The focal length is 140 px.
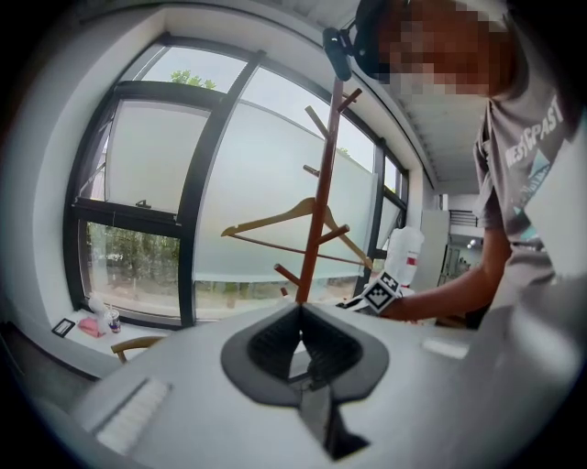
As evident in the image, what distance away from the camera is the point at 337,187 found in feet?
4.028

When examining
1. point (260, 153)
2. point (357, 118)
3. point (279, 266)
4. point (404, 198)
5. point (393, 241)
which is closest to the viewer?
point (279, 266)

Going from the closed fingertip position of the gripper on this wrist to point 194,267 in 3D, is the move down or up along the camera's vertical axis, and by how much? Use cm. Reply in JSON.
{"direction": "down", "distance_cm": 14.8}

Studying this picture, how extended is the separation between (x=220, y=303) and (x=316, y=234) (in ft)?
3.054

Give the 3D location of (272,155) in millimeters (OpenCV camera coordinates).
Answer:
(-159, -568, 903)

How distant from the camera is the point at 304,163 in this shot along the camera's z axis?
102.9cm

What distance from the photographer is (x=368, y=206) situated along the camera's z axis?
4.874 ft

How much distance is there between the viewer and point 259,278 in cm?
96.6

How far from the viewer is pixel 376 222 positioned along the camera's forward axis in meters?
1.465

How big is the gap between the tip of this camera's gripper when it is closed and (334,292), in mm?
1488

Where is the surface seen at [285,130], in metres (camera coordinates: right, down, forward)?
(-0.073, -0.805, 0.920)

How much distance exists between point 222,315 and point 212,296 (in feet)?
0.600

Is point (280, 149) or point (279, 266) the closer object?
point (279, 266)

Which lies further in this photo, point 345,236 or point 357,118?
point 357,118

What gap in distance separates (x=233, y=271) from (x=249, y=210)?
426 mm

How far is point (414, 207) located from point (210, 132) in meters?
2.678

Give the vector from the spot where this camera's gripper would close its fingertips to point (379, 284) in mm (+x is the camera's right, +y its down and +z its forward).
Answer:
(192, 66, 182)

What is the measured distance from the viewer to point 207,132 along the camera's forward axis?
0.610 meters

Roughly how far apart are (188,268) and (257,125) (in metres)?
1.033

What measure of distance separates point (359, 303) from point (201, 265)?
2.877 ft

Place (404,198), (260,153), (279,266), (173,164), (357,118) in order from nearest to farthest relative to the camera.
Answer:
(279,266) < (173,164) < (260,153) < (357,118) < (404,198)

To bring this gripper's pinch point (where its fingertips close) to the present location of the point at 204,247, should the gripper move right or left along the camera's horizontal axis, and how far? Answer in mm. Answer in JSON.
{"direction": "left", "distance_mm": 571}

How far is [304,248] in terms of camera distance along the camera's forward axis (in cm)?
112.7

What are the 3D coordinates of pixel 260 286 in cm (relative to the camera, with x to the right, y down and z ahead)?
(-26.8, 39.4, 100.3)

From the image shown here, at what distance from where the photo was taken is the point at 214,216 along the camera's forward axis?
77.7cm

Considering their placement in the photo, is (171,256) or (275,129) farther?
(275,129)

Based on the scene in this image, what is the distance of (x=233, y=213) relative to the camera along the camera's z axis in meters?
0.833
